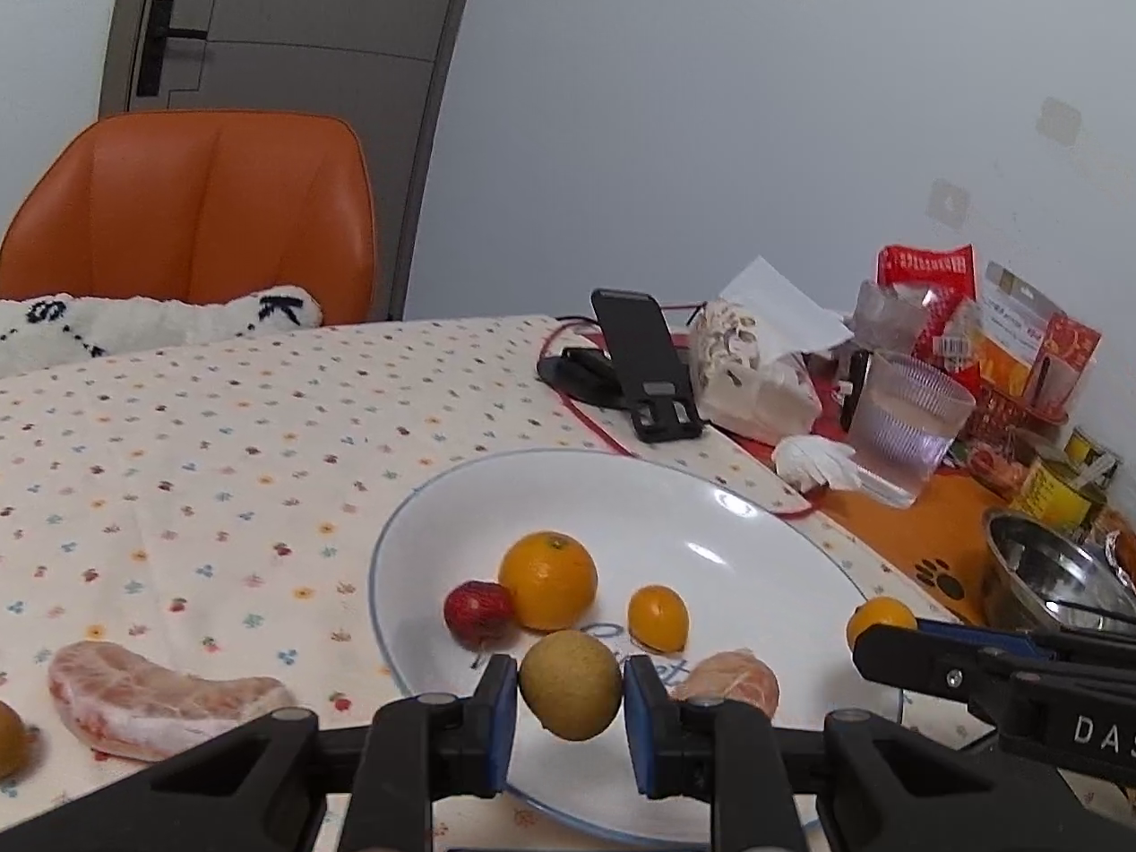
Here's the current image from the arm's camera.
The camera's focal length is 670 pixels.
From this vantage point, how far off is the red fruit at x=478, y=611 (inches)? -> 9.3 in
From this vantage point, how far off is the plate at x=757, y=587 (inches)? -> 12.1 in
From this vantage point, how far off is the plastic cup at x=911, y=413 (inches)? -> 17.2 in
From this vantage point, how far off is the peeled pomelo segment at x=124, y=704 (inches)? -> 6.5 in
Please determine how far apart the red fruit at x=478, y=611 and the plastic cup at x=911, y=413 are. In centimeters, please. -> 35.9 cm
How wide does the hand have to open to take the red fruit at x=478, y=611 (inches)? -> 1.0 in
